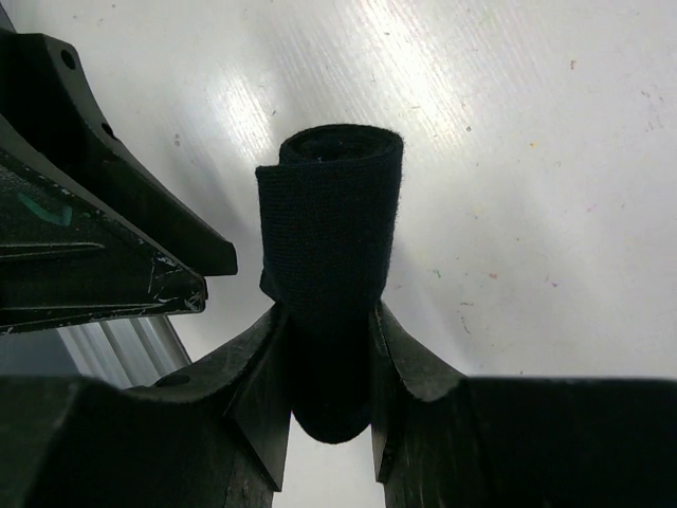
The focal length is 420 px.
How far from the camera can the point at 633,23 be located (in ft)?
0.854

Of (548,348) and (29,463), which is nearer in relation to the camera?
(29,463)

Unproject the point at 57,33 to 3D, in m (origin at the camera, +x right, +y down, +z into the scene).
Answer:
(-0.239, -0.181, 0.340)

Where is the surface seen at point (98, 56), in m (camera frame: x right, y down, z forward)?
(-0.202, -0.159, 0.336)

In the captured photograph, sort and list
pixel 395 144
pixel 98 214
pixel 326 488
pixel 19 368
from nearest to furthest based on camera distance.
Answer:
pixel 395 144 → pixel 98 214 → pixel 326 488 → pixel 19 368

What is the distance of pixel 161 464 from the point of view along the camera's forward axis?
4.8cm

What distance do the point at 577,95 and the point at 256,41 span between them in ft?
0.750

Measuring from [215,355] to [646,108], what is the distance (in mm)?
303

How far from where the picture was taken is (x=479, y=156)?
0.287 m

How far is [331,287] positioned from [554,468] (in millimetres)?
85

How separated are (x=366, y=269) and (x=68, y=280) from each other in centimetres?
10.3

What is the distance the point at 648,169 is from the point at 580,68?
0.080 meters

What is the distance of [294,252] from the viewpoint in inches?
4.26

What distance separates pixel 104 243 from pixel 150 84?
0.245 meters

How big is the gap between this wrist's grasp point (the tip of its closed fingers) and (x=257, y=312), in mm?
197

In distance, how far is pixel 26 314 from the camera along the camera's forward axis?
0.451 feet

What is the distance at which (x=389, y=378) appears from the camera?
7.9 cm

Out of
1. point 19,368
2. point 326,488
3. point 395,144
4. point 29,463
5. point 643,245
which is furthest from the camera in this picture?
point 19,368

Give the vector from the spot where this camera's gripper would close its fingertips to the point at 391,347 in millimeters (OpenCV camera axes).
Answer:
(16, 3, -55)

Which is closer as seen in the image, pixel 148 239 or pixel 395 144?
pixel 395 144

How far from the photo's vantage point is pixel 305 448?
13.31 inches

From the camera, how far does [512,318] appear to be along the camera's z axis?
29.5 cm

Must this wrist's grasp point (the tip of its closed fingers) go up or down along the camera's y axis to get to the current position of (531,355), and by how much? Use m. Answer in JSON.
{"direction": "down", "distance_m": 0.055}

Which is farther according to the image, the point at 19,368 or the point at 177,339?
the point at 19,368

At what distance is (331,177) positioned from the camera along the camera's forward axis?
0.328 ft

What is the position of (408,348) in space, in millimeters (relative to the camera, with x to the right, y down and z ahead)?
(14, 22, 94)

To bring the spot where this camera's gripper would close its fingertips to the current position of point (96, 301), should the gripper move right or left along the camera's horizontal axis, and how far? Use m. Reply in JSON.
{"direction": "left", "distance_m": 0.080}
